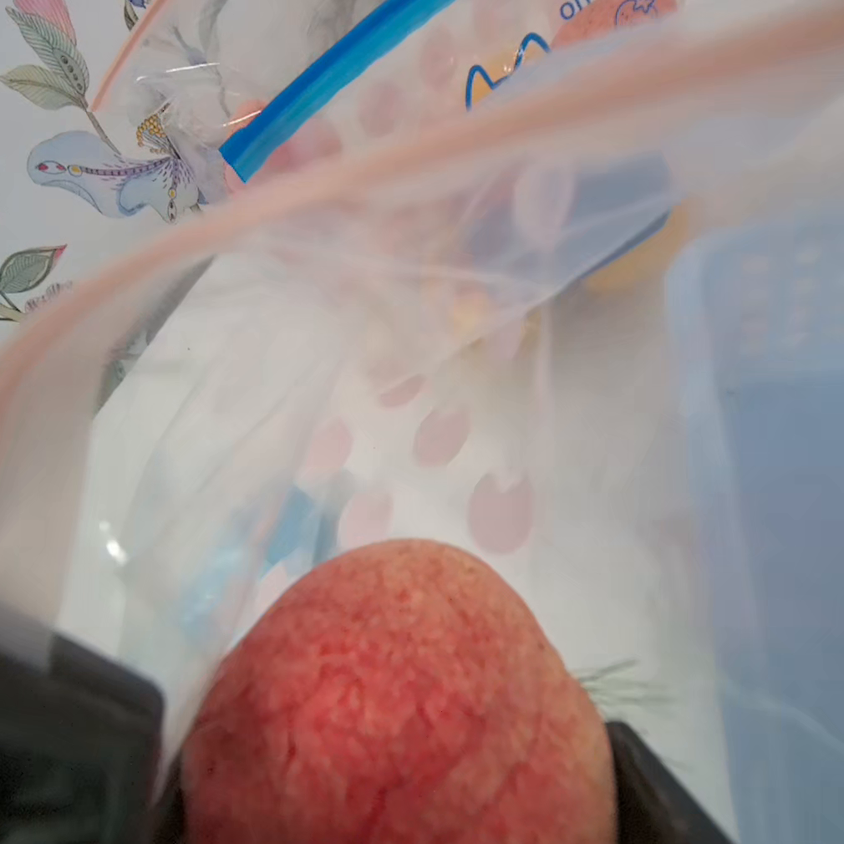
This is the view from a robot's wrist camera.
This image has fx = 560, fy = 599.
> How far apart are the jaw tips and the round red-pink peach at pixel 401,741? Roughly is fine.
1 inch.
